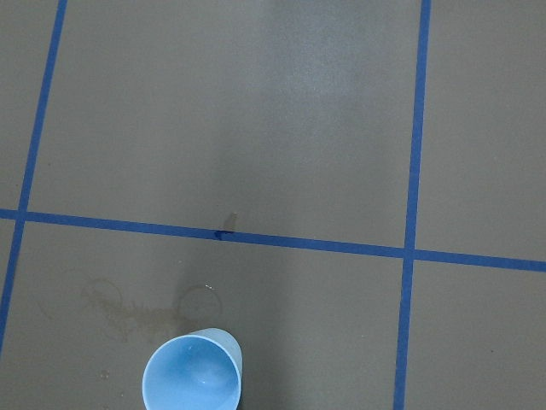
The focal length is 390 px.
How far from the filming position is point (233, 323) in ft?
1.261

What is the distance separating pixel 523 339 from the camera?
0.368 m

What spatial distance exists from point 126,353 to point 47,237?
5.64 inches

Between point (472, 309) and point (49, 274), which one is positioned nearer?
point (472, 309)

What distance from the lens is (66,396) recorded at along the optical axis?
0.385 meters

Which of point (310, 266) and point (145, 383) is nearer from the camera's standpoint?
point (145, 383)

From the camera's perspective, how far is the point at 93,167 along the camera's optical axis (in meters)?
0.409

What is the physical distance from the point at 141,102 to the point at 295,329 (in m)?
0.281

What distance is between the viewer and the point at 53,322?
0.394 meters

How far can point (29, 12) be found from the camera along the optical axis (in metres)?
0.432

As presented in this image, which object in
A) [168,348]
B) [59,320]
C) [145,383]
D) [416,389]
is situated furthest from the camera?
[59,320]

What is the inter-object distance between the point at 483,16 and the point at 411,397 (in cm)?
38.6

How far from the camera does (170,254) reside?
0.395 m

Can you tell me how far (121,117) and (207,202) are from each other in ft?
0.427

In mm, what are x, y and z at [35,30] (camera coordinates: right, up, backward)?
(-261, 190, -430)

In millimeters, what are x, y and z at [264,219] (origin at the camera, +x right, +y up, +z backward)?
(-8, -16, -394)

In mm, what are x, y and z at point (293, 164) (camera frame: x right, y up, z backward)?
(20, 40, -398)

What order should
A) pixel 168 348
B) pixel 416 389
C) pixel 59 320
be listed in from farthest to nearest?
pixel 59 320 > pixel 416 389 > pixel 168 348

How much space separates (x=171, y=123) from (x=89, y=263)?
0.166m

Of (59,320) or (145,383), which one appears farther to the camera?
(59,320)

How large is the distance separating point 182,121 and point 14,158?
183 mm

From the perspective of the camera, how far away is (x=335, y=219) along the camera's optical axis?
1.279 feet

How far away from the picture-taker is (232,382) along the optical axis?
0.375m
